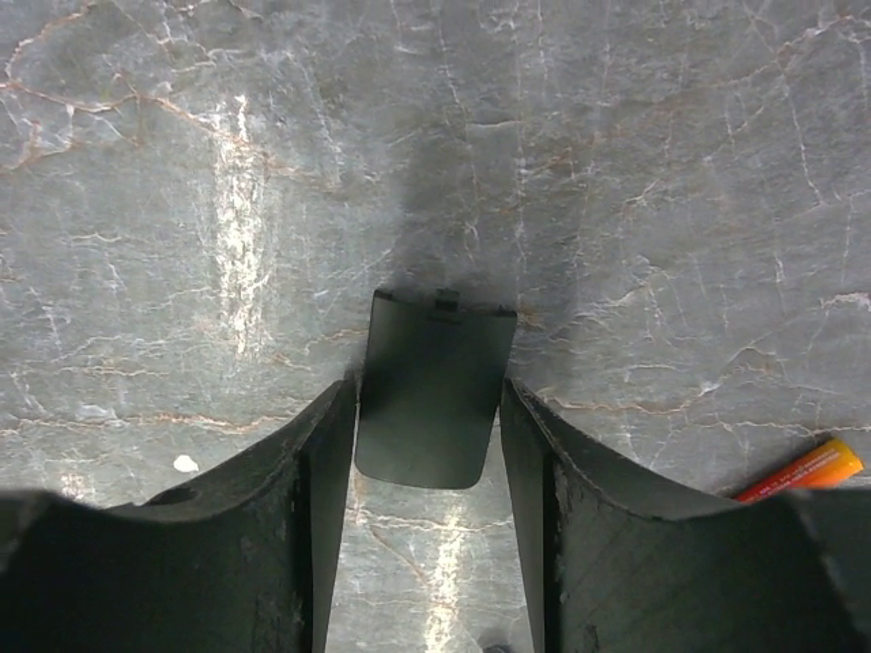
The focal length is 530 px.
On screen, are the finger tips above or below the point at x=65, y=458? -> above
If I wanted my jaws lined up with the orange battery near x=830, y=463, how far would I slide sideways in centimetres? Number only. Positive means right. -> 11.7
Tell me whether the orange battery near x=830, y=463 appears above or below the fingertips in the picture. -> below
